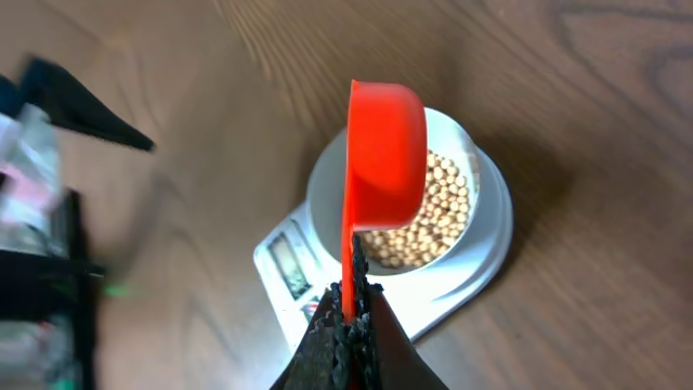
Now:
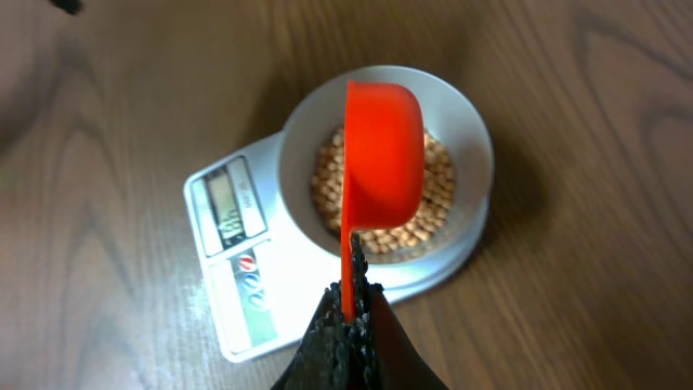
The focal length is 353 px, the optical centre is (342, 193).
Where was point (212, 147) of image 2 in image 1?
[271, 220]
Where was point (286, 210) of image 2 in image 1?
[323, 248]
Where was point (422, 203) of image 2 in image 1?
[443, 213]
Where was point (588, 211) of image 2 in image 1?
[620, 176]
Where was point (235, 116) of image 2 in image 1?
[283, 190]
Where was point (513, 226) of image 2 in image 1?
[547, 212]
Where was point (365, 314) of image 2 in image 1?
on the gripper
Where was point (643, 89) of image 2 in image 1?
[638, 45]
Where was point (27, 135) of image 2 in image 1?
[142, 251]
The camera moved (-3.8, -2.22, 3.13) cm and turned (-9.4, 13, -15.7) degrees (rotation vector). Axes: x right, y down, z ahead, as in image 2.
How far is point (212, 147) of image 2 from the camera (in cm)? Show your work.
Same point in image 1: (271, 220)
Lens distortion: small
Without the rotation = (271, 220) rotated by (9.4, -13, 15.7) degrees = (185, 129)
Shift in x = 185 - 212 = -27 px
Pixels from centre = 185 - 342 = -157 px
Depth = (focal length * move right - pixels from centre * move ahead) / shift = (353 * (-3.8) - (-157) * 3.13) / (-27) = (-1341.4 - (-491.41)) / (-27) = -849.99 / (-27) = 31.5 cm
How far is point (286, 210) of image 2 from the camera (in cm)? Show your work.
Same point in image 1: (323, 248)
Lens distortion: small
Without the rotation = (323, 248) rotated by (9.4, -13, 15.7) degrees = (235, 173)
Shift in x = 235 - 286 = -51 px
Pixels from centre = 235 - 342 = -107 px
Depth = (focal length * move right - pixels from centre * move ahead) / shift = (353 * (-3.8) - (-107) * 3.13) / (-51) = (-1341.4 - (-334.91)) / (-51) = -1006.49 / (-51) = 19.7 cm
